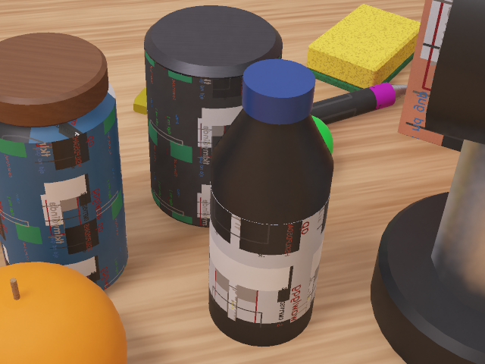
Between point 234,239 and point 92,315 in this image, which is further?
point 234,239

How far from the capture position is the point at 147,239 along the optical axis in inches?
17.21

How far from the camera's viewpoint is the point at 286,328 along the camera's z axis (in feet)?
1.24

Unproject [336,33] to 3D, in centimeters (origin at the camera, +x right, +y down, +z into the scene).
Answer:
(7.2, -11.3, 57.9)

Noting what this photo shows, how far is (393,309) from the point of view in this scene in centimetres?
36.8

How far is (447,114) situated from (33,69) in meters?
0.18

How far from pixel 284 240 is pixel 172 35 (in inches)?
5.26

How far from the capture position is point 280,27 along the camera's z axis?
2.094ft

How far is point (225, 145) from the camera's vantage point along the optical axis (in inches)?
12.92

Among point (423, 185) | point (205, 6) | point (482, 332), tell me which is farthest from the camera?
point (423, 185)

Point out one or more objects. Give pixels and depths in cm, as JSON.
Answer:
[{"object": "sponge", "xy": [364, 49], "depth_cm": 56.2}, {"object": "jar", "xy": [60, 157], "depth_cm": 33.2}]

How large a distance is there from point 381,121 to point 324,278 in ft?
0.53

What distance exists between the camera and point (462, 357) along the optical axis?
34.3 cm

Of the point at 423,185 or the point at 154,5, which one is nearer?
the point at 423,185

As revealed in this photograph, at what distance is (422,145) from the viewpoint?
517mm

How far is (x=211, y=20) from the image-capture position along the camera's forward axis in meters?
0.41

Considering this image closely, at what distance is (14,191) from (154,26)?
0.12 metres

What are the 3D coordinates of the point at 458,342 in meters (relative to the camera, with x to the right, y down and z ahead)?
(0.099, 0.073, 0.344)
